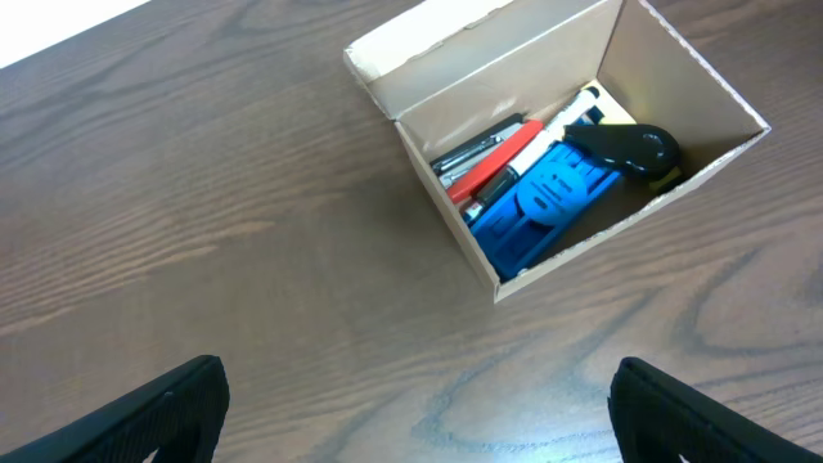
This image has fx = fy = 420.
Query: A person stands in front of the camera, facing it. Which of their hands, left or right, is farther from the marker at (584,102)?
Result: Right
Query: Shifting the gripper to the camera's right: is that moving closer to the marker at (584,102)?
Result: Yes
